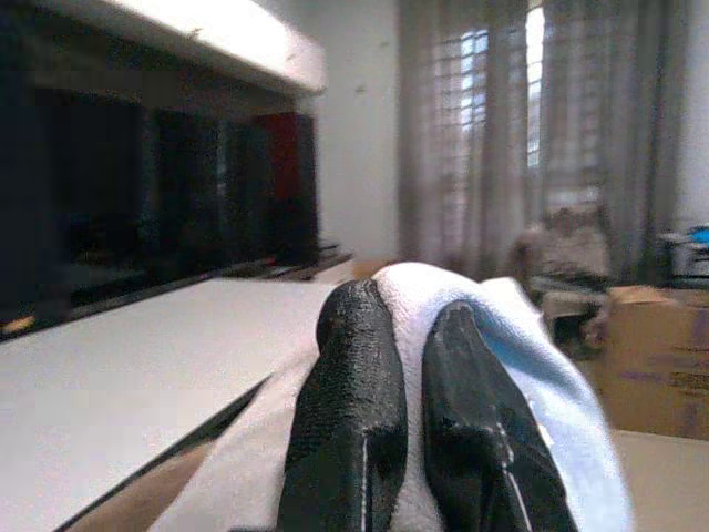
Which of these two is further from the camera: the point at (381, 386), the point at (85, 502)?
=> the point at (85, 502)
Compute the depth of the point at (362, 350) in camera coordinates.
=> 0.067 m
Distance from the point at (400, 408) to the point at (85, 502)?
=> 0.602 m
Can you measure the point at (571, 452) to the point at (415, 442)?
=> 0.050 m
What's the depth of the point at (43, 513) in this frame?
=> 0.504 m
Check whether the distance from the camera to the point at (400, 408) exceeds 0.1 m.
=> no
I need to know which is nearer the camera, the point at (571, 452) or the point at (415, 442).
=> the point at (415, 442)
How much is the distance from the point at (381, 386) to the point at (43, 513)?
=> 0.620 m
